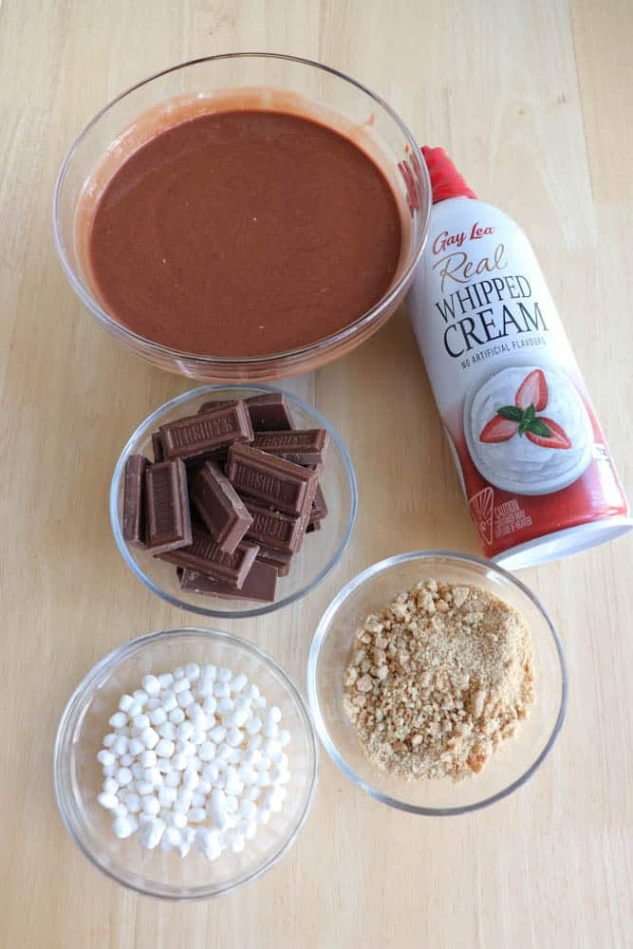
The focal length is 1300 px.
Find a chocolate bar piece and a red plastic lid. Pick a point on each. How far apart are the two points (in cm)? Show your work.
Chocolate bar piece: at (214, 559), depth ≈ 58.2 cm
Red plastic lid: at (444, 176), depth ≈ 61.2 cm
Offset in the image plane ≈ 20.8 cm
Depth offset = 61.2 − 58.2 = 3.0 cm
Straight-line distance = √(offset in the image plane² + depth offset²) = √(20.8² + 3.0²) = 21.0 cm
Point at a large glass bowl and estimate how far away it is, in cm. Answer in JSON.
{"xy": [272, 87], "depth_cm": 64.1}
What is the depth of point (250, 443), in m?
0.597
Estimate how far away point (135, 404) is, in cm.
63.4
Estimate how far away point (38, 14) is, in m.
0.686
